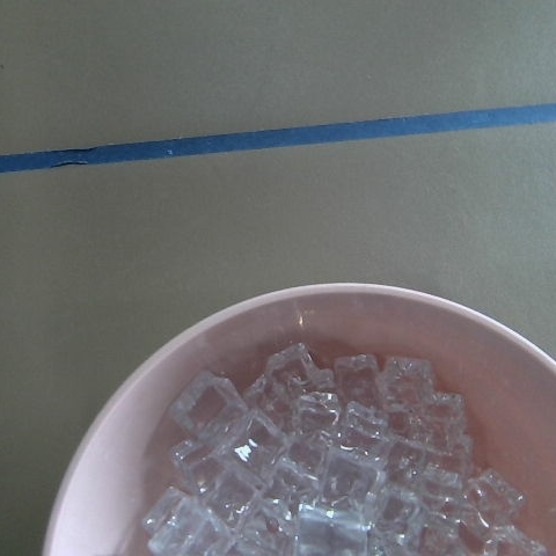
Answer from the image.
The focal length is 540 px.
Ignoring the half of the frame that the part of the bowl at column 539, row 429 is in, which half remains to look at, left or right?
left
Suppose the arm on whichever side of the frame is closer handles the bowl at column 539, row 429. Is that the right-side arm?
yes
